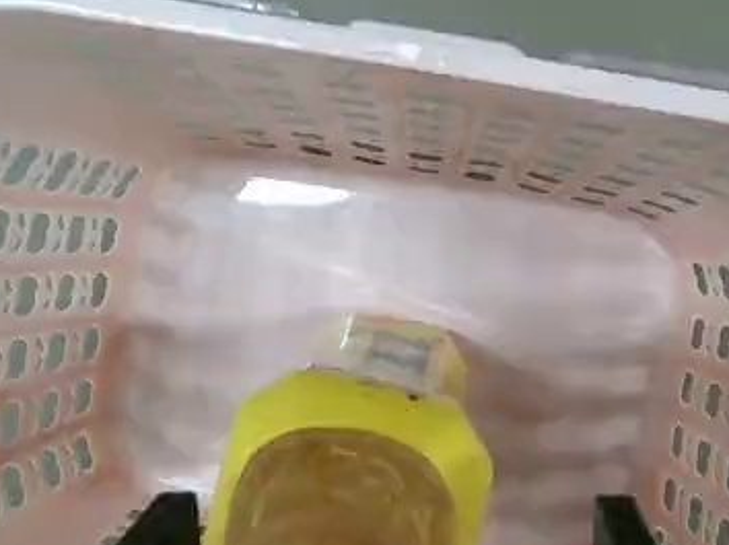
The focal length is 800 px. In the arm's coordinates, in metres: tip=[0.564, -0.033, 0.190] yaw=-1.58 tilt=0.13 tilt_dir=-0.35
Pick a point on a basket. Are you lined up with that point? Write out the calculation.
Basket: at (23, 142)
Going straight down, the gripper lands at: (399, 516)
Offset right in the image: about -0.116 m
Offset up in the image: about 0.086 m
Image right, in the arm's axes = (cos(yaw), sin(yaw)) = (cos(-1.58), sin(-1.58)) = (-0.009, -1.000)
Image up, in the arm's axes = (-sin(yaw), cos(yaw)) = (1.000, -0.009)
Move = offset right * image right + offset up * image up = -0.116 * (-0.009, -1.000) + 0.086 * (1.000, -0.009) = (0.087, 0.115) m
New position = tip + move = (0.564, -0.033) + (0.087, 0.115) = (0.651, 0.082) m
Length of the move = sqrt(0.087^2 + 0.115^2) = 0.144 m
Lined up (within 0.02 m)? 0.144 >= 0.02, so no
